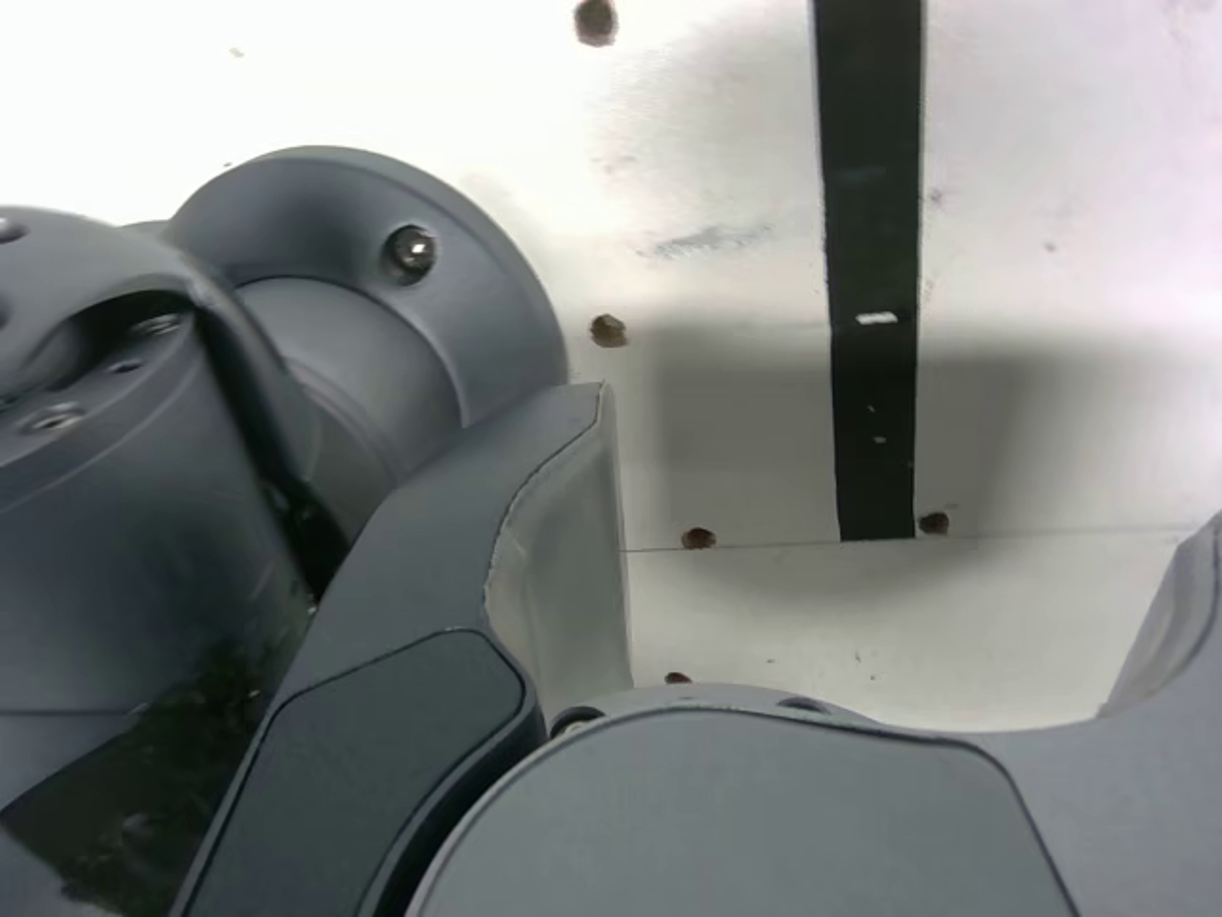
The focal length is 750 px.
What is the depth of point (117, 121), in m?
0.168
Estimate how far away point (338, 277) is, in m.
0.161
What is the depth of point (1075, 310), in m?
0.163
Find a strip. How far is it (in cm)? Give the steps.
Location: (871, 285)
Endpoints: (827, 270), (919, 270)
Span in pixels = 919 - 827 = 92 px
Real span ≈ 2.0 cm
Distance = focal length * real span / span in pixels = 750 * 2.0 / 92 = 16.3 cm
